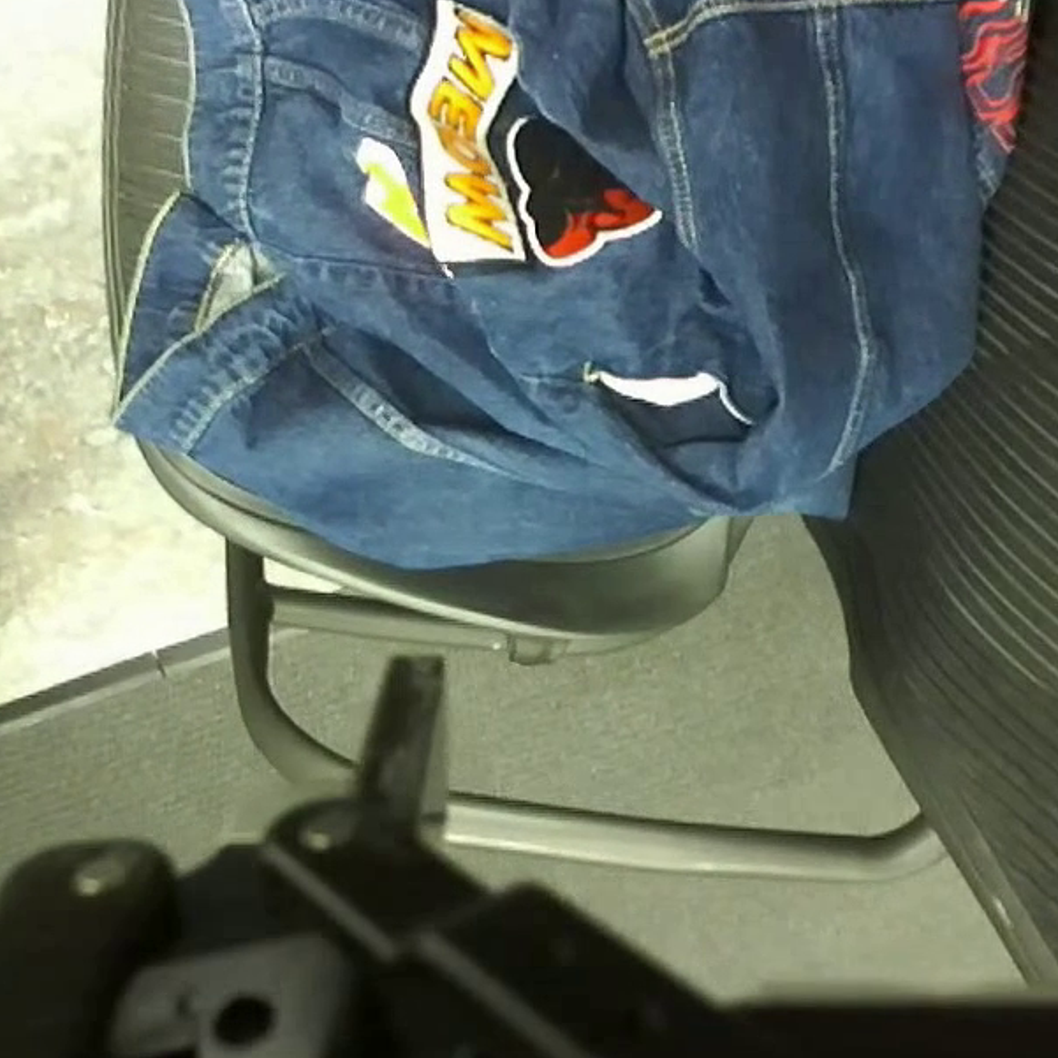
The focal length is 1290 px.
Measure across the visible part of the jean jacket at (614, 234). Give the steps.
True size: about 48.5 cm
Edge pixels: (104, 234), (984, 234)
Size in the image = 984 - 104 = 880 px
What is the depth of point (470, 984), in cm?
8.9
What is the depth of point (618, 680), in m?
1.410
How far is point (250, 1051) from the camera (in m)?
0.116
